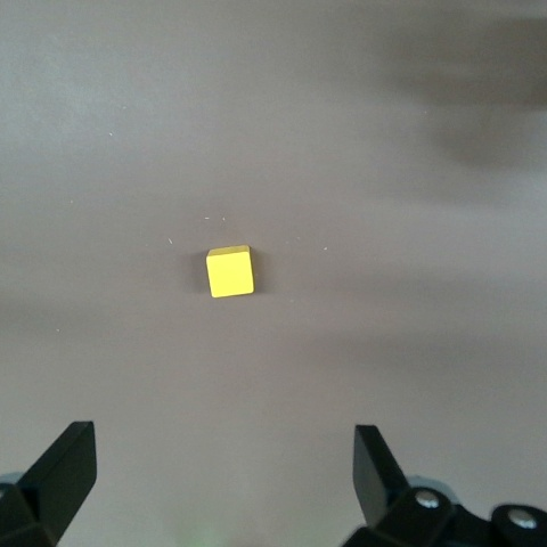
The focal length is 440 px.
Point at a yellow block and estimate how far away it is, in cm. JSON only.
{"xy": [228, 262], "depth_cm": 50.6}
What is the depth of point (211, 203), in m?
0.540
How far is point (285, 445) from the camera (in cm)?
61.8
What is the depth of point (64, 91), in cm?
51.1
